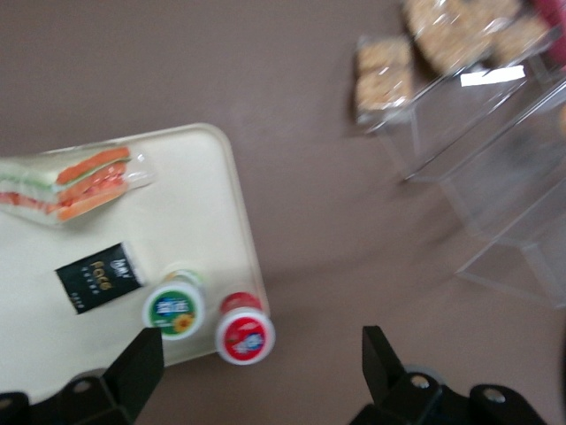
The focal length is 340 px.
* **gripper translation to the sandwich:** left: 0.191 meters, up: 0.057 meters, forward: 0.138 meters
